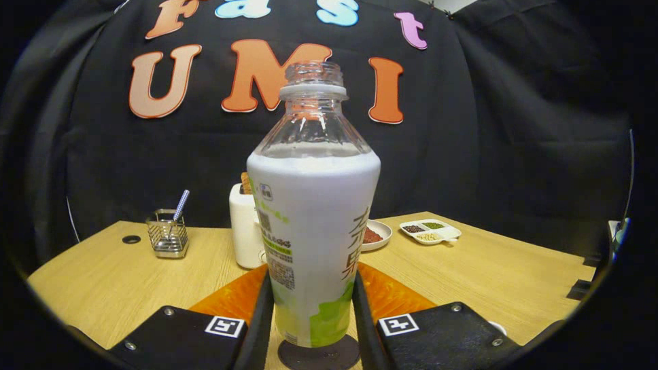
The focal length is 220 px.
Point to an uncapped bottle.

(313, 237)

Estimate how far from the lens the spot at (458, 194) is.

About 37.5 inches

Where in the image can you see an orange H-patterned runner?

This image doesn't seem to have an orange H-patterned runner in it.

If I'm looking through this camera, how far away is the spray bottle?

I can't find the spray bottle in this picture.

